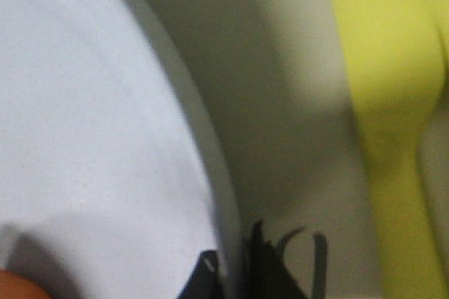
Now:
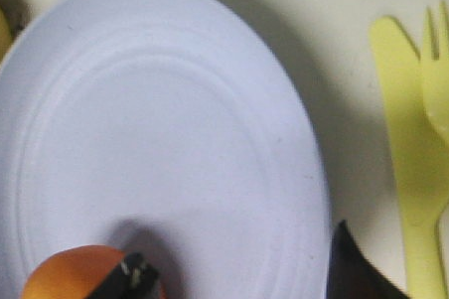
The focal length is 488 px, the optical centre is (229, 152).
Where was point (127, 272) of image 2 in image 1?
on the gripper
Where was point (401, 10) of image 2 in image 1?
out of view
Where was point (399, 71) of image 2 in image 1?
out of view
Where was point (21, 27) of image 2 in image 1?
out of view
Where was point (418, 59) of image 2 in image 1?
out of view
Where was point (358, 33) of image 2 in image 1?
out of view
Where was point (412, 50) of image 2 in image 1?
out of view
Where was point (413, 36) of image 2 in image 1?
out of view
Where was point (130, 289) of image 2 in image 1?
on the gripper
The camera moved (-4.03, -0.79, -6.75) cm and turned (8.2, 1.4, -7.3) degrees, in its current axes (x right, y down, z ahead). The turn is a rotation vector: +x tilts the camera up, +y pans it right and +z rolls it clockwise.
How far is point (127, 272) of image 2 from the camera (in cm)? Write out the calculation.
Same point in image 1: it moves with the camera, so can't triangulate
Depth: about 10.0 cm
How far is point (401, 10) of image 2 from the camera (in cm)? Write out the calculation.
Same point in image 1: out of view, so can't triangulate
Depth: about 19.0 cm
